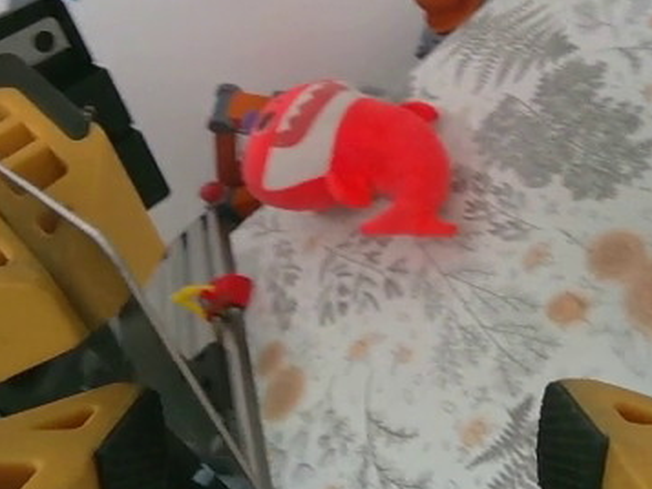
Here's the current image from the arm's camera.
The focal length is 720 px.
Would sliding the red plush leftward in the image start closing the horizontal gap to the thin dark credit card at pixel <72, 249>?
[A] no
[B] yes
[B] yes
If the image's left-right axis were kept as is, which side of the thin dark credit card at pixel <72, 249> would the red plush be on: left or right?
[A] right
[B] left
[A] right
At a constant speed, which of the thin dark credit card at pixel <72, 249> or the red plush would the camera reach sooner if heading straight for it?
[A] the red plush
[B] the thin dark credit card
[B] the thin dark credit card
Rotate this image 180 degrees: would the red plush then appear higher than the thin dark credit card at pixel <72, 249>?
[A] no
[B] yes
[A] no
Ranked by vertical place in the image, with rank 1 nearest the top edge, which of the red plush or the thin dark credit card at pixel <72, 249> has the higher-numbered rank?
[A] the thin dark credit card
[B] the red plush
[A] the thin dark credit card
